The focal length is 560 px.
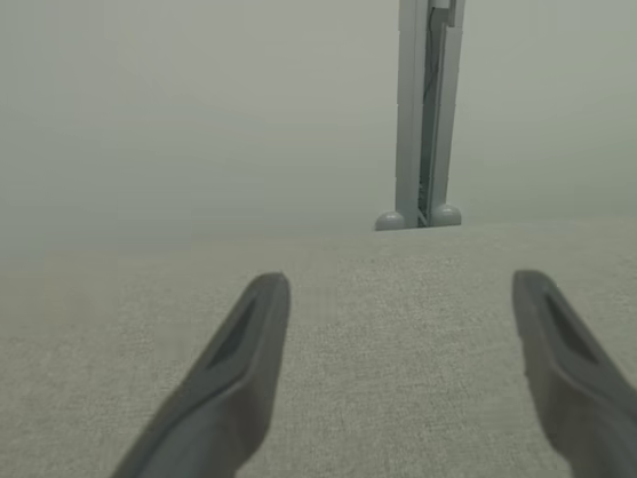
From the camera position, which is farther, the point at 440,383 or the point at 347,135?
the point at 347,135

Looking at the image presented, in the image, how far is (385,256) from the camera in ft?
1.298

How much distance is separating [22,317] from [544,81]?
0.580 meters

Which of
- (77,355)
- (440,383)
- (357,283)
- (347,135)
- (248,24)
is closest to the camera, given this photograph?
(440,383)

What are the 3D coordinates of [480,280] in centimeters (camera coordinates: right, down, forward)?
(10.4, 2.7, 35.1)

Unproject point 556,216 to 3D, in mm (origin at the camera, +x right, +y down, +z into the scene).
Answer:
(327, -31, 739)

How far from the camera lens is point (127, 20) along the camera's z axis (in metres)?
0.606

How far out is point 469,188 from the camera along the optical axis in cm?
72.1

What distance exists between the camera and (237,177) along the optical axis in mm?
695

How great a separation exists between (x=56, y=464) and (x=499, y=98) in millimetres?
586

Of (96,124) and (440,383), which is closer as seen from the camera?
(440,383)

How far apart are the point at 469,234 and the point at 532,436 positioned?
0.207 metres

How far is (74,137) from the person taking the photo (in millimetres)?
667

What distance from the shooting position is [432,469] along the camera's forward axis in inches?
8.89

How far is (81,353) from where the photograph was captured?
319 millimetres

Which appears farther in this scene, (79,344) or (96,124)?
(96,124)

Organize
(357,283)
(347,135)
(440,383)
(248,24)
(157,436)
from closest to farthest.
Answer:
(157,436), (440,383), (357,283), (248,24), (347,135)

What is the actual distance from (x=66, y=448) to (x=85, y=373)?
5.1cm

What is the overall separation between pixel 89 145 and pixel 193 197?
4.82 inches

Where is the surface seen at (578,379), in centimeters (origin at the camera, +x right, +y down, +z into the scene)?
(3.6, 2.0, 7.4)

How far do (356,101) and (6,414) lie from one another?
1.569 ft

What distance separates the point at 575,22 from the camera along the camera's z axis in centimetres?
61.1

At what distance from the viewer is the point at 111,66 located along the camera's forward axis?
0.629 m
